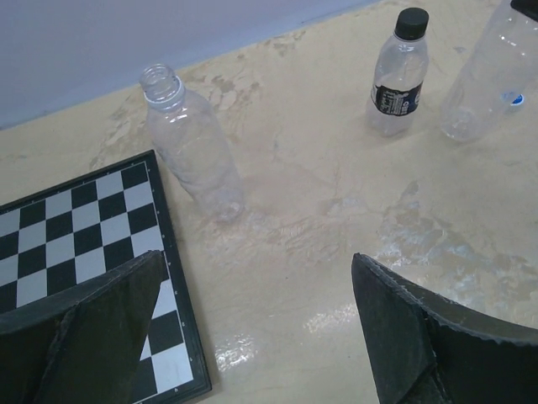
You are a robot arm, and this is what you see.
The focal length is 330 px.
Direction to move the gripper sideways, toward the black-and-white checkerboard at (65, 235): left.
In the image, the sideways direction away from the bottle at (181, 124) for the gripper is right.
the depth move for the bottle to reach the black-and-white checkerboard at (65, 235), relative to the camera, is farther
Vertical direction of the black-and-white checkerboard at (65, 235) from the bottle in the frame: down
